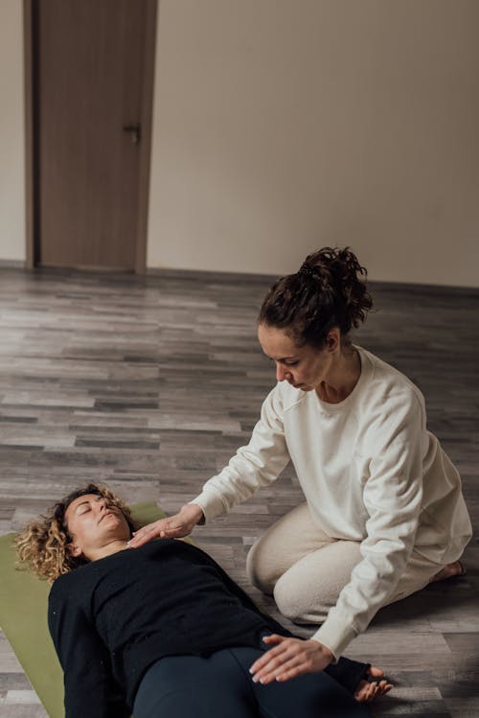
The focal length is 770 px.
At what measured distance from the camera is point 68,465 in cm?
261

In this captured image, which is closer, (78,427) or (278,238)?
(78,427)

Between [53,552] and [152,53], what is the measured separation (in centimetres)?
368

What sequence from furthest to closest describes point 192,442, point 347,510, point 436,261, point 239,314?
point 436,261, point 239,314, point 192,442, point 347,510

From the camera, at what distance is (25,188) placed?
4914mm

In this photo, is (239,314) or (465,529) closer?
(465,529)

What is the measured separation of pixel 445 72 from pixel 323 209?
3.75 ft

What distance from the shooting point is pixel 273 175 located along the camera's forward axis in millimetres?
5047

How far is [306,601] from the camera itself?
74.9 inches

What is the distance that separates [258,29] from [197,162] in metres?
0.88

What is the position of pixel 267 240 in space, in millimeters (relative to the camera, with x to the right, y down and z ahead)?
(190, -798, 5188)

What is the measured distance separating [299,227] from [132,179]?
114 cm

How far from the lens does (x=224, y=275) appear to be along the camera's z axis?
17.2 feet

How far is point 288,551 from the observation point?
2023mm

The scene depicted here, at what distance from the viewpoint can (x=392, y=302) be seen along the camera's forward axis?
16.4ft

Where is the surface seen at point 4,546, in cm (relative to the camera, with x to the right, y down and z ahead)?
(-65, 52, 212)

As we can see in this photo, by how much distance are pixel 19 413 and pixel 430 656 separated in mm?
1783

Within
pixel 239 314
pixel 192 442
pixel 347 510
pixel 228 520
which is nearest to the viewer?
pixel 347 510

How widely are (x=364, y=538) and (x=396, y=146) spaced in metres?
3.72

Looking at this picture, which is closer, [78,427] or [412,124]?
[78,427]

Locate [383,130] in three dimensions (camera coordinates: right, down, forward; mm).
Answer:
(935, -1479, 5012)

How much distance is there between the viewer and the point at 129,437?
9.29ft

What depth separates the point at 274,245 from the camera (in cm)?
521
